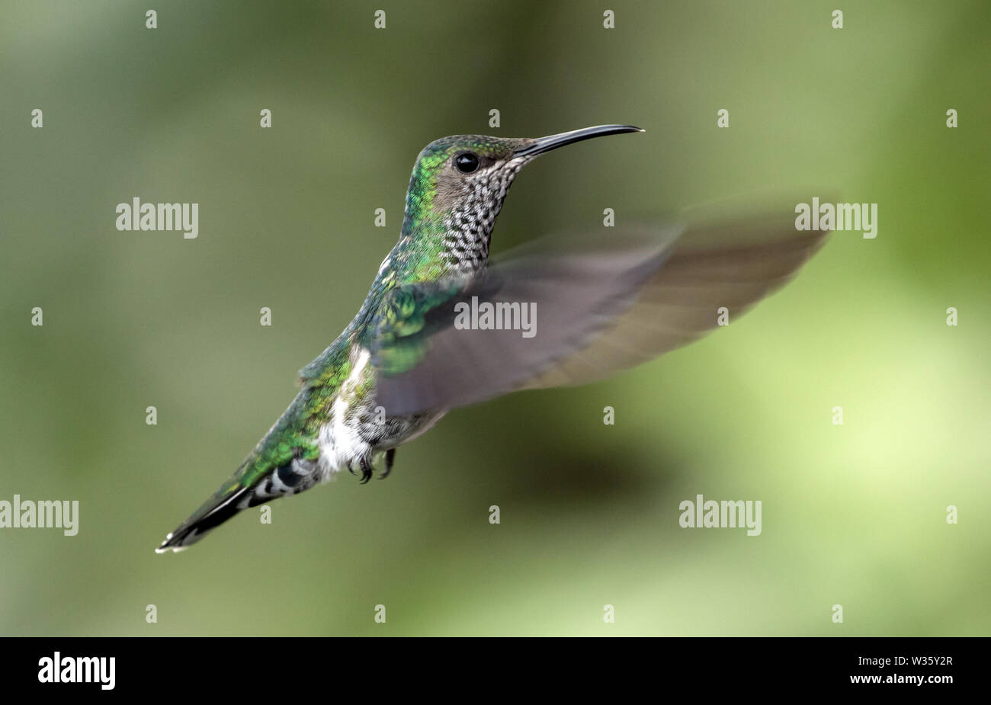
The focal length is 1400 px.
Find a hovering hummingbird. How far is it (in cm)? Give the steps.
Location: (479, 357)
Edge pixels: (161, 546), (781, 214)
Size in pixels = √((781 - 161)² + (546 - 214)²) = 703 px
Actual size ≈ 12.3 cm
Distance = focal length · actual size / size in pixels = 1400 · 12.3 / 703 = 24.5 cm
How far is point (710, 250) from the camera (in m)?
0.239
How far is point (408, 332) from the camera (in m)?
0.258
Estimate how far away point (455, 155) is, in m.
0.284
